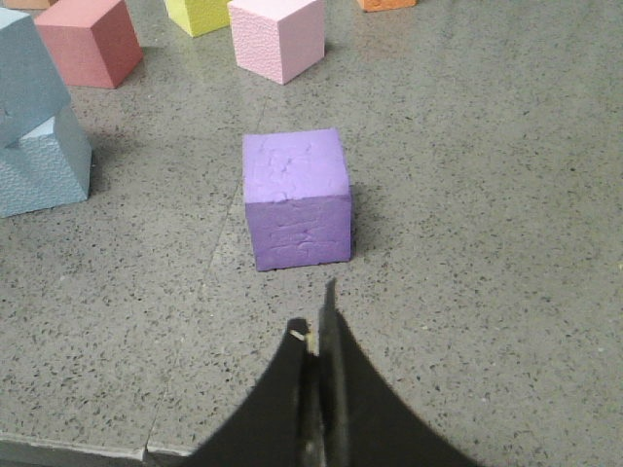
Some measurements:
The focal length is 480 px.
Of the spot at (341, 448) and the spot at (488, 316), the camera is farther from the spot at (488, 316).
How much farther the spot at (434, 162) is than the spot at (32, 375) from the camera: ten centimetres.
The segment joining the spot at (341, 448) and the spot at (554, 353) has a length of twenty-two centimetres.
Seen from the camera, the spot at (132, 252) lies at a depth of thirty-one centimetres.
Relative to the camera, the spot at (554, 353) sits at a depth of twenty-five centimetres.
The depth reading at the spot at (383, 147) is thirty-seven centimetres.
